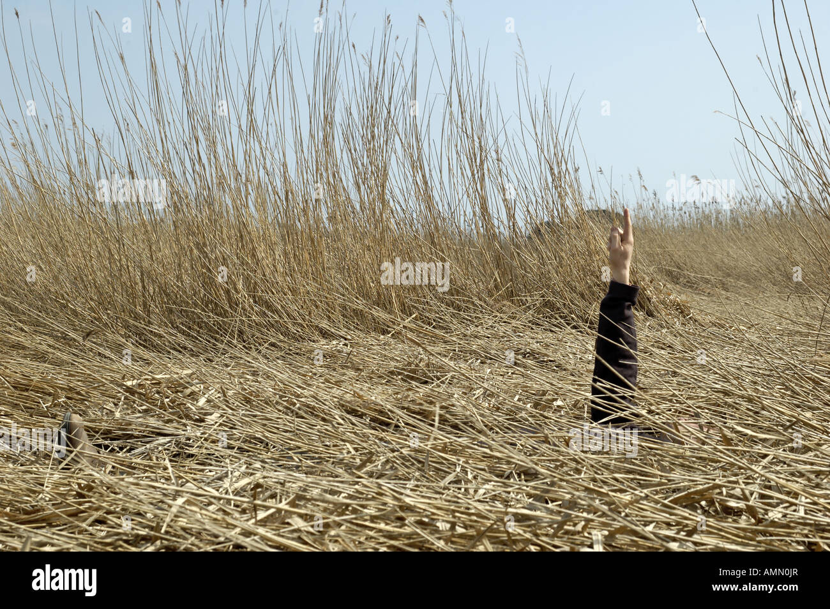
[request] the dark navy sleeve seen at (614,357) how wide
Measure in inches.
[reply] 4.1 in
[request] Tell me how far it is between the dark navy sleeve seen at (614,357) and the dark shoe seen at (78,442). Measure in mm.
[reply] 1353 mm
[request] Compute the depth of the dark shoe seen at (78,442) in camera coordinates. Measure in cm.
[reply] 203.2 cm
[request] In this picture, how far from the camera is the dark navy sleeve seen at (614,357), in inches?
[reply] 88.9 in
